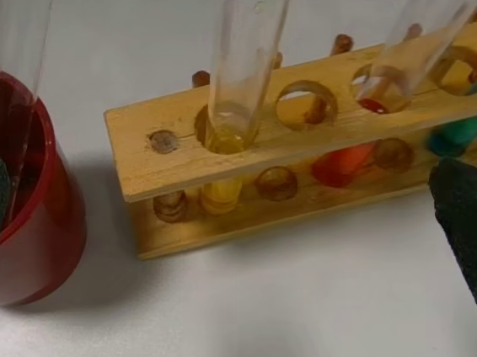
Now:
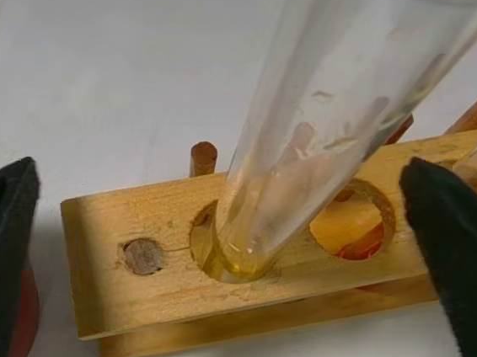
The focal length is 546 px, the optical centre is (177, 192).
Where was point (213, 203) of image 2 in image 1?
[207, 102]
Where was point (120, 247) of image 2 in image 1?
[147, 137]
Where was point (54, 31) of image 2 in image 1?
[77, 16]
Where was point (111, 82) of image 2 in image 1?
[126, 51]
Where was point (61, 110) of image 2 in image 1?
[89, 77]
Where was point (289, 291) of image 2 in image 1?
[265, 156]
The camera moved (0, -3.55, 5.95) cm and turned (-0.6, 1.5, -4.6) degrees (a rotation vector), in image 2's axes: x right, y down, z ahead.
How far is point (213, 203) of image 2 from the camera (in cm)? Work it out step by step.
Match in image 1: (207, 102)
Lens distortion: small
Without the rotation = (207, 102) rotated by (0.6, -1.5, 4.6) degrees = (200, 98)
Parallax in y = 98 - 203 = -105 px
Pixels from centre = 98 - 192 = -94 px
Depth = (focal length * move down - pixels from centre * move ahead) / parallax = (546 * (-3.55) - (-94) * 5.95) / (-105) = (-1938.3 - (-559.3)) / (-105) = -1379 / (-105) = 13.1 cm
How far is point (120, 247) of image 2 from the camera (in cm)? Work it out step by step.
Match in image 1: (147, 137)
Lens distortion: small
Without the rotation = (147, 137) rotated by (0.6, -1.5, 4.6) degrees = (137, 128)
Parallax in y = 128 - 247 = -119 px
Pixels from centre = 128 - 192 = -64 px
Depth = (focal length * move down - pixels from centre * move ahead) / parallax = (546 * (-3.55) - (-64) * 5.95) / (-119) = (-1938.3 - (-380.8)) / (-119) = -1557.5 / (-119) = 13.1 cm
